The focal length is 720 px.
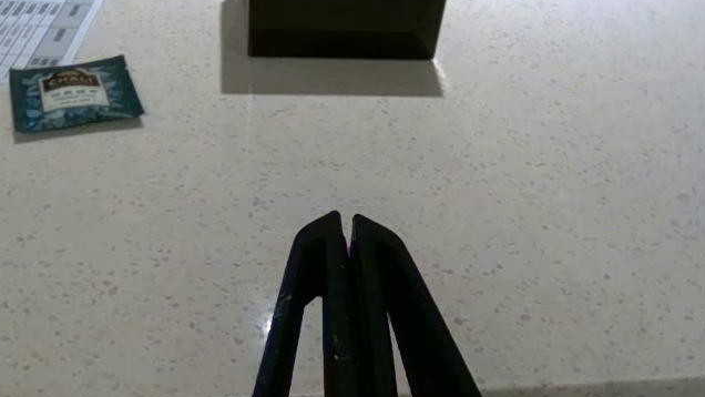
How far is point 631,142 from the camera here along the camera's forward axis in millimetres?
477

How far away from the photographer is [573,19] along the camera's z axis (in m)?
0.63

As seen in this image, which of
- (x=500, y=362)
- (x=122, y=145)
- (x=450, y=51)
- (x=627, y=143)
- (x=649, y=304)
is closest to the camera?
(x=500, y=362)

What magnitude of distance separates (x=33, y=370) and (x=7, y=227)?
9.5cm

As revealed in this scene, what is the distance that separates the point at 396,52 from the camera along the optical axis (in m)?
0.53

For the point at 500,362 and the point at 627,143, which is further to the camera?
the point at 627,143

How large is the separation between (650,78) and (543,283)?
0.26 metres

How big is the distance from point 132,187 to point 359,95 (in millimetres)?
173

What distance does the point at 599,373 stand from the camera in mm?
315

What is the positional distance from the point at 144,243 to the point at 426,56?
0.894 feet

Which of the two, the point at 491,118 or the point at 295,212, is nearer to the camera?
the point at 295,212

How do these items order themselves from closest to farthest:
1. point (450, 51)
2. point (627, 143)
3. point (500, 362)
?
point (500, 362), point (627, 143), point (450, 51)

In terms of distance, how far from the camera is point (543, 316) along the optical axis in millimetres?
339

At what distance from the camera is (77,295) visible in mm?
312

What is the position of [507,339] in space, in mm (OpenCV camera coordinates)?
(68, 62, 324)

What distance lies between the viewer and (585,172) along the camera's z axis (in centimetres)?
44.4

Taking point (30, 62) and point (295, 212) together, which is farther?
point (30, 62)

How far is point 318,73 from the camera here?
1.672 ft

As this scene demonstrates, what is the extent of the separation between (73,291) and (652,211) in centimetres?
31.0

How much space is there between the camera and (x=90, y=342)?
0.958ft

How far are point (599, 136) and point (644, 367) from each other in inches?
7.64

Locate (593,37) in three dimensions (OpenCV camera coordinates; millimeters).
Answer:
(186, -124, 603)

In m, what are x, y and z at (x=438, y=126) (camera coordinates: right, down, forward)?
(0.052, -0.044, 0.467)
